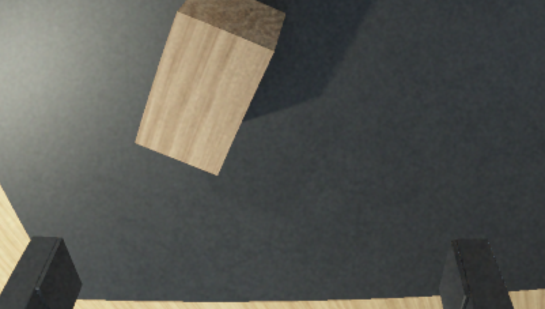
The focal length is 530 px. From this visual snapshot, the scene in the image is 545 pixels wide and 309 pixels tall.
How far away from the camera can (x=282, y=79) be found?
0.188m

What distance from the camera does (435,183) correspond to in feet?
0.673

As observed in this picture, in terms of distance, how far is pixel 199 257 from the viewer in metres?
0.246

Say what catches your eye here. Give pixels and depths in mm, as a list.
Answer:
- block (208, 75): 154 mm

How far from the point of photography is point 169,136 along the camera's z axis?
169 mm

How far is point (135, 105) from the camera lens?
0.201 meters

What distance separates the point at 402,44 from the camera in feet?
0.571

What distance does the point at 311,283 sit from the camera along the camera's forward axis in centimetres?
24.8

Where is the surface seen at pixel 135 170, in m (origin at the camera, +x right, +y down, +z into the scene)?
(-0.058, 0.006, 0.220)

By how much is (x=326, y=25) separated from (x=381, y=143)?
2.03 inches

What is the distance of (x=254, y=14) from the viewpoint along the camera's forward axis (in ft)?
0.533

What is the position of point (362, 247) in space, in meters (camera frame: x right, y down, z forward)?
(0.040, 0.041, 0.230)

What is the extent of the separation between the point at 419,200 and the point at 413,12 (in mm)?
81
